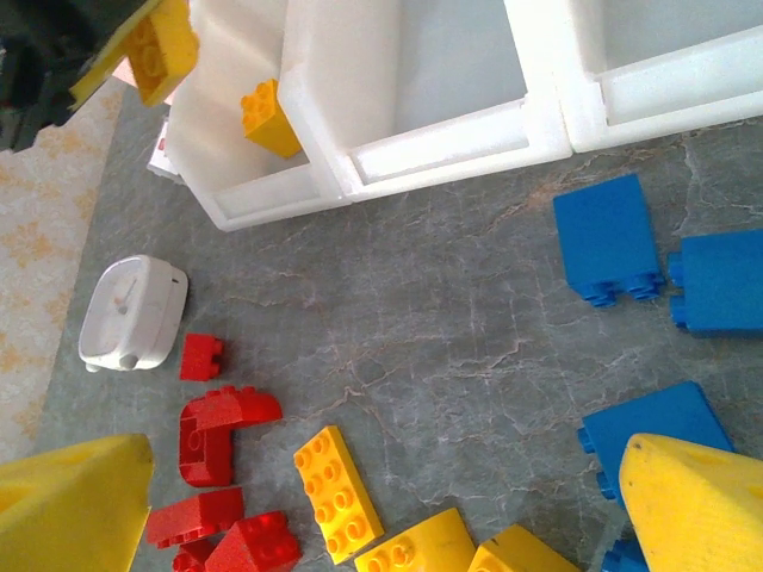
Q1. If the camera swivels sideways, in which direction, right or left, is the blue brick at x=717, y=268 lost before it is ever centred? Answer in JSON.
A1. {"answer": "left"}

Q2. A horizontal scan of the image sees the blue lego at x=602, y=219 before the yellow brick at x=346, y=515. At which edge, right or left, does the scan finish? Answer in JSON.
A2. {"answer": "left"}

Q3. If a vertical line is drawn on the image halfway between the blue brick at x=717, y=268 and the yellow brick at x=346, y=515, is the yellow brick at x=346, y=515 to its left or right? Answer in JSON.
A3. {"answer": "left"}

